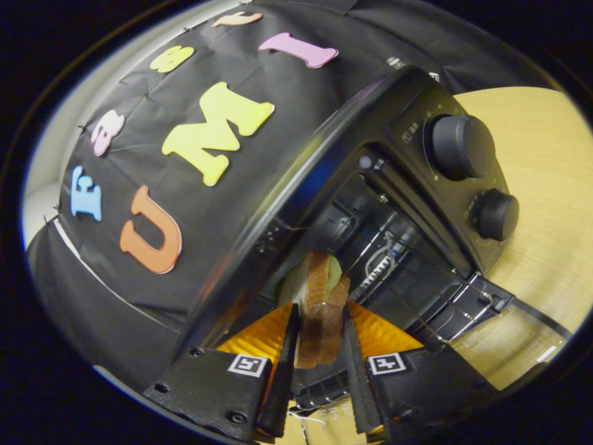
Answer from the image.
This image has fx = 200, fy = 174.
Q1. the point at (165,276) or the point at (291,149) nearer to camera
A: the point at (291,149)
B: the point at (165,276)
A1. A

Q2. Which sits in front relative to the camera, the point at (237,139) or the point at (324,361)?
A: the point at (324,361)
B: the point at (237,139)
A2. A

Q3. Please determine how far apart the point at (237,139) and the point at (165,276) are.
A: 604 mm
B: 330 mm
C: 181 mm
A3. A

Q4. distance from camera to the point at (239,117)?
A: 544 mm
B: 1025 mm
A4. A

